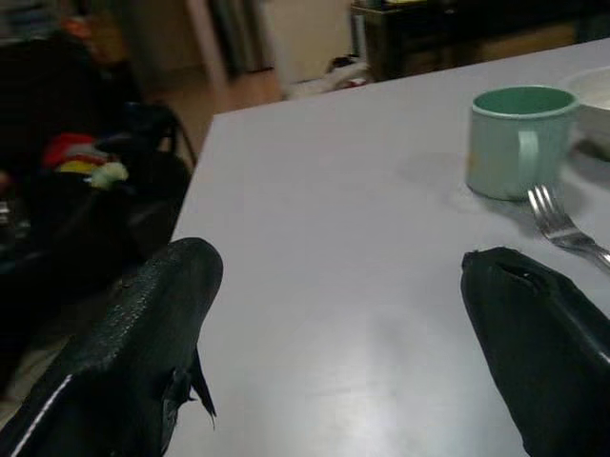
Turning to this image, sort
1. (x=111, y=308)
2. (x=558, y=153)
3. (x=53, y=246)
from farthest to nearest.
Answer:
(x=53, y=246) > (x=558, y=153) > (x=111, y=308)

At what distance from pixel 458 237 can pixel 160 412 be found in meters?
0.288

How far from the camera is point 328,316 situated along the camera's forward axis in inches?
10.48

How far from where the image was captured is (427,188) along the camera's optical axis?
382 mm

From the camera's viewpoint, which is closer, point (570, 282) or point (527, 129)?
point (570, 282)

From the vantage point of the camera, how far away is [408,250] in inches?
12.19

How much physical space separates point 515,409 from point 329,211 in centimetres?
30.2

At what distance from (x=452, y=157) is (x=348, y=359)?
279 mm

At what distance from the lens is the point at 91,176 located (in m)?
1.166

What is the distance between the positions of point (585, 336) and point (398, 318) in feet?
0.646

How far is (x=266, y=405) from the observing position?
0.716ft

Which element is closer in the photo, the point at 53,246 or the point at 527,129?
the point at 527,129

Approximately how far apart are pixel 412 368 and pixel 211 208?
27.5 centimetres

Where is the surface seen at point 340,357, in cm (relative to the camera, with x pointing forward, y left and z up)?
(23.8, -1.8, -7.9)

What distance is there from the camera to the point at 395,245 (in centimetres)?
31.9

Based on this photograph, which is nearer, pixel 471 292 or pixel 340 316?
pixel 471 292

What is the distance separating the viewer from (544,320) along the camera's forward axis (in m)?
0.070

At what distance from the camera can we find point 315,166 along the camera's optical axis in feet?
1.514

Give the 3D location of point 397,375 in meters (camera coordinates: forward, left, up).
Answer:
(0.222, -0.050, -0.084)

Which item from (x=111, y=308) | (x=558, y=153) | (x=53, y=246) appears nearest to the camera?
(x=111, y=308)

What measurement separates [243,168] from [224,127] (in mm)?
199

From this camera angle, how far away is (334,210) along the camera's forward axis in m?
0.375

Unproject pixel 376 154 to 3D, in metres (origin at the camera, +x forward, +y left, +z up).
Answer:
(0.462, -0.079, 0.088)
